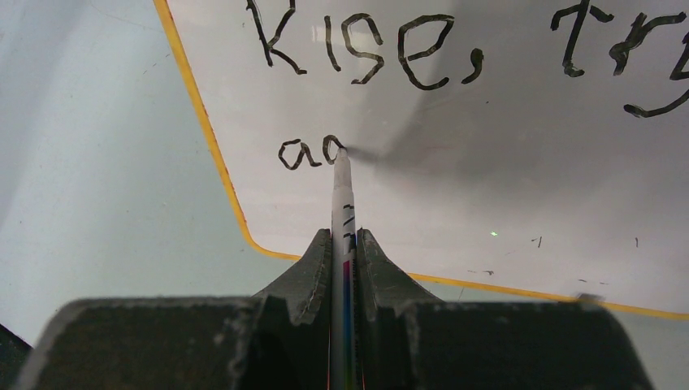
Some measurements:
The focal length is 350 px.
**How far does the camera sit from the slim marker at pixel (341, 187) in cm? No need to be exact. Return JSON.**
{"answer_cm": 16}

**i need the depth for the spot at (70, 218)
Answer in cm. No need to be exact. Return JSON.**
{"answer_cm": 32}

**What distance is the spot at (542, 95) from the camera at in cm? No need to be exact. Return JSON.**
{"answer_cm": 14}

